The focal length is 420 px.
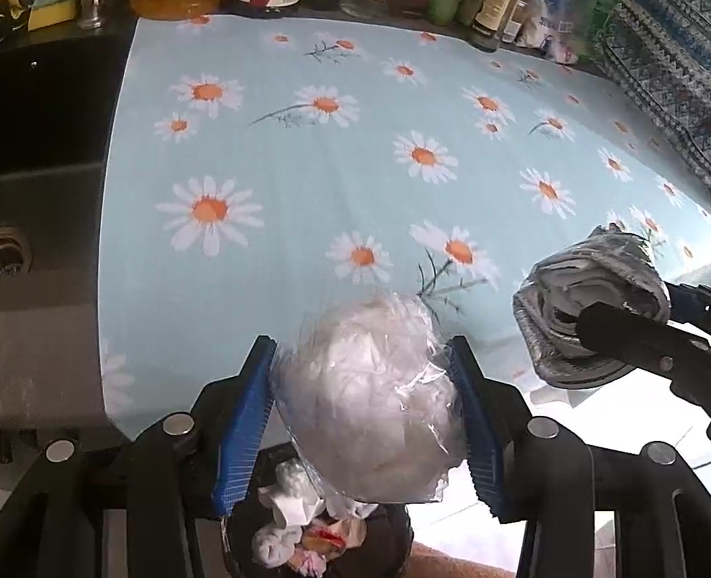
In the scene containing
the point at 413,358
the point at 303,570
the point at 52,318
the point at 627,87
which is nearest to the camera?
the point at 413,358

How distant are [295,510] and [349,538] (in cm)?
8.2

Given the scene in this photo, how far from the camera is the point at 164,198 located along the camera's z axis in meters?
0.246

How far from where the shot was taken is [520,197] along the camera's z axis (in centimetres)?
34.5

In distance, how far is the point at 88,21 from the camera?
318 millimetres

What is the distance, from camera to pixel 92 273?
8.15 inches

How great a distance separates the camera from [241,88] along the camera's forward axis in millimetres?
324

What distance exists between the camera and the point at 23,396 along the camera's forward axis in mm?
163

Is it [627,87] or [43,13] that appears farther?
[627,87]

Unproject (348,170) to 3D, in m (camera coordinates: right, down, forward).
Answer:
(-0.005, -0.088, 0.304)

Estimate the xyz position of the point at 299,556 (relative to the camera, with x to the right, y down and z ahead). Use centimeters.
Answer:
(-7.8, 37.4, 49.0)

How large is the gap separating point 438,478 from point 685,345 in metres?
0.095

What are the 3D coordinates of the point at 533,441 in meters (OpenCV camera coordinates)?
(0.035, 0.031, 0.074)

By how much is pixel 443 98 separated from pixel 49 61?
44.6cm

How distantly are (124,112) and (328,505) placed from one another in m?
0.523

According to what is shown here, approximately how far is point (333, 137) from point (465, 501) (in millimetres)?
1063

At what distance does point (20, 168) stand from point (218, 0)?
34.3 centimetres

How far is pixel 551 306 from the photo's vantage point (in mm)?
156

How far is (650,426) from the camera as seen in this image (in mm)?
1280

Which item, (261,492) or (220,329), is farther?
(261,492)

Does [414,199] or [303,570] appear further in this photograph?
[303,570]

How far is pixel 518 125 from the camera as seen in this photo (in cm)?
41.6

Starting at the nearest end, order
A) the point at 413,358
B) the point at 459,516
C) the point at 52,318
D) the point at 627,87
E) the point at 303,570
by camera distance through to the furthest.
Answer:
the point at 413,358 → the point at 52,318 → the point at 303,570 → the point at 627,87 → the point at 459,516
